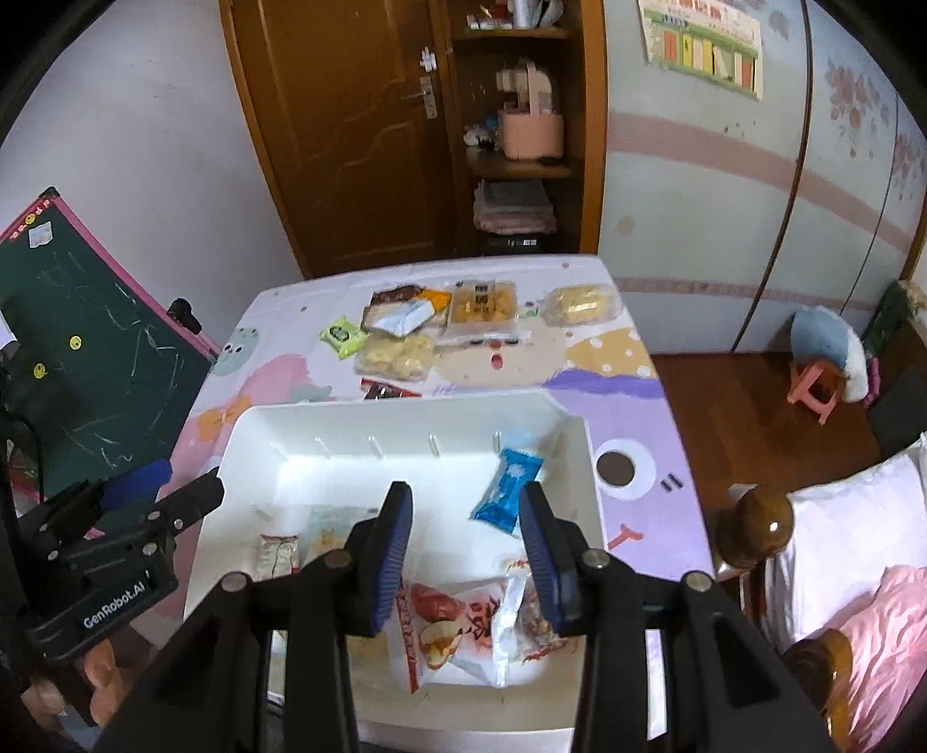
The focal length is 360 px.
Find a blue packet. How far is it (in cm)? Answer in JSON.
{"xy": [519, 469], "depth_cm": 30.7}
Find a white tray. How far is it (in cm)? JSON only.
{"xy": [288, 459], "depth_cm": 35.7}
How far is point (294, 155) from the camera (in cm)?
117.1
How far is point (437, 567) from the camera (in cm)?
28.1
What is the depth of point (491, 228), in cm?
111.1
